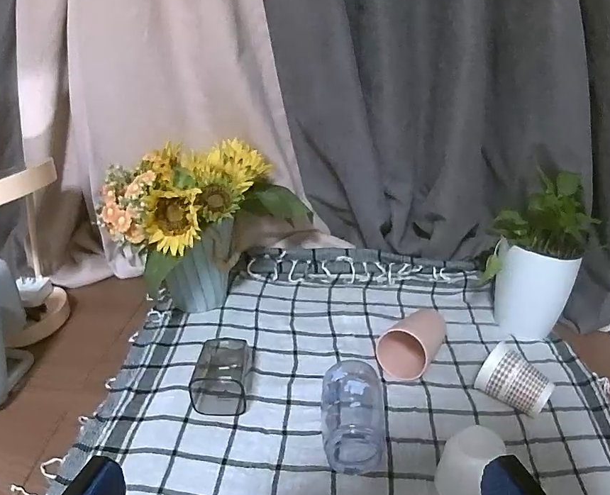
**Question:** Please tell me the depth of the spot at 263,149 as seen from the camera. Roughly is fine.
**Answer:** around 74 cm

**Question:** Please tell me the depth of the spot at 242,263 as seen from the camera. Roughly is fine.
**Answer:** around 82 cm

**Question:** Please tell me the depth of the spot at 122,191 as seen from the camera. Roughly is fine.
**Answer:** around 57 cm

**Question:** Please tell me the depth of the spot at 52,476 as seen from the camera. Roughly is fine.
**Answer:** around 38 cm

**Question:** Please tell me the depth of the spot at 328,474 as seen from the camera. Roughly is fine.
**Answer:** around 41 cm

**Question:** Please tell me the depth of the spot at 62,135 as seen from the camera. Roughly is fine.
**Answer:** around 76 cm

